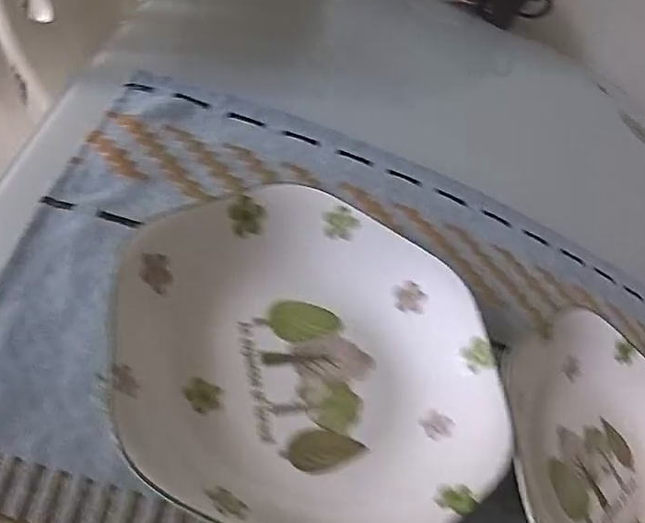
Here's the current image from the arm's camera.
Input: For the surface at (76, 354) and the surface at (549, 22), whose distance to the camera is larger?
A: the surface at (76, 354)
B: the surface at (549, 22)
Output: B: the surface at (549, 22)
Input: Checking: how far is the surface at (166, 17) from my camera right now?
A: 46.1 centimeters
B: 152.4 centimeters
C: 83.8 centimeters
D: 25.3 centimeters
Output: A: 46.1 centimeters
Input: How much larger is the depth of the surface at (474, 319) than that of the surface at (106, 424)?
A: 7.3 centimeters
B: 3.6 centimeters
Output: A: 7.3 centimeters
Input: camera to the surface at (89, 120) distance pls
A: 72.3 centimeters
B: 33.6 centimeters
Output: B: 33.6 centimeters
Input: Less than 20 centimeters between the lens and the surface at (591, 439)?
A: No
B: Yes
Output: A: No
